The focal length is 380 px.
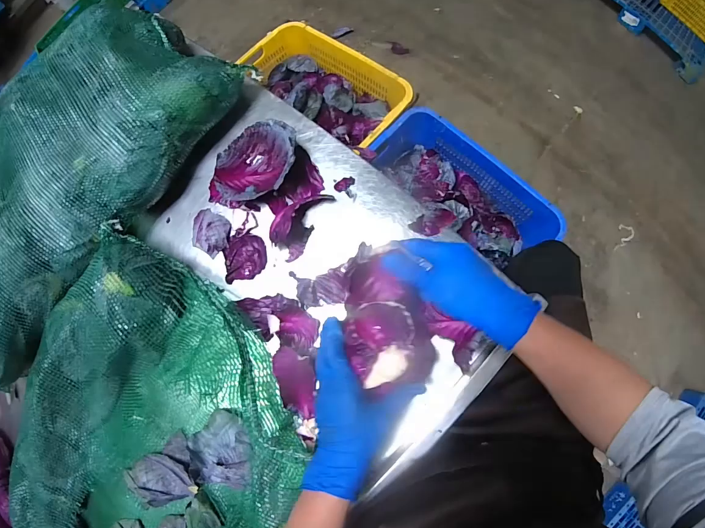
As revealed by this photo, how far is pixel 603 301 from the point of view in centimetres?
129.3

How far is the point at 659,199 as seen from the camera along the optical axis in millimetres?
1382

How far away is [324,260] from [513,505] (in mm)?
375

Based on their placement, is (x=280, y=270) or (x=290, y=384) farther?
(x=280, y=270)

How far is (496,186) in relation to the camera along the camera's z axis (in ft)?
3.811

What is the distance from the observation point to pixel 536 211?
1078 millimetres

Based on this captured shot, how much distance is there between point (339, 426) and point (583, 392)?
224 mm

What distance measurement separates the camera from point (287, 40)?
4.032ft

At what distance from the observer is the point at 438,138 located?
1157 mm

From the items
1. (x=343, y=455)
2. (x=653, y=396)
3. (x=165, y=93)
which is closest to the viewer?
(x=653, y=396)

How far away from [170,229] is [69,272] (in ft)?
0.583

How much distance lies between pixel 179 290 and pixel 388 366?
28.0 cm

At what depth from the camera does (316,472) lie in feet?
1.063

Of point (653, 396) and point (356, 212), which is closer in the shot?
point (653, 396)

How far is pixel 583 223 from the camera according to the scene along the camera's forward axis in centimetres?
135.3

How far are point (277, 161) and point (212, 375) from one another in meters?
0.310

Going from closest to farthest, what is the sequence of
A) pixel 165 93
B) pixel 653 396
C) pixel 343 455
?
1. pixel 653 396
2. pixel 343 455
3. pixel 165 93

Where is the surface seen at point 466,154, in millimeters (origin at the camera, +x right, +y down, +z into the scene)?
(352, -355, 1124)

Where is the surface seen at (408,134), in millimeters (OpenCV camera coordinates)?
(177, -438, 1207)

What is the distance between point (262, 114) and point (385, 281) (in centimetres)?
35.4

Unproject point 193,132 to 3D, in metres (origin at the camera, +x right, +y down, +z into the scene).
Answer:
(-0.244, -0.199, 0.507)

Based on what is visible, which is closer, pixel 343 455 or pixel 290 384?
pixel 343 455

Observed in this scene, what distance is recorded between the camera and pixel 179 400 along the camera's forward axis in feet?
1.540
